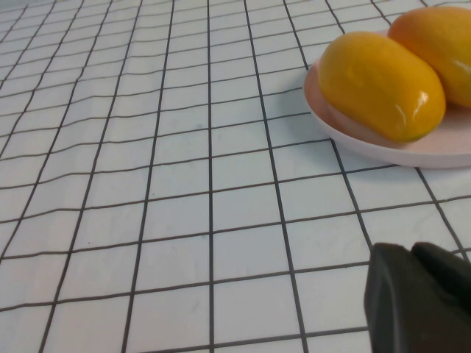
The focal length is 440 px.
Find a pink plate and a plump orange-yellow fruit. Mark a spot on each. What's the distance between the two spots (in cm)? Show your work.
Pink plate: at (445, 148), depth ~ 31.1 cm
Plump orange-yellow fruit: at (372, 79), depth ~ 30.2 cm
Difference across the image ~ 7.1 cm
Depth difference = 31.1 - 30.2 = 0.9 cm
Straight-line distance = sqrt(difference across the image**2 + depth difference**2) = sqrt(7.1**2 + 0.9**2) = 7.2 cm
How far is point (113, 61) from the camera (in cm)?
49.8
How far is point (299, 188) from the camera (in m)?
0.307
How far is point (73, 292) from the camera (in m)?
0.273
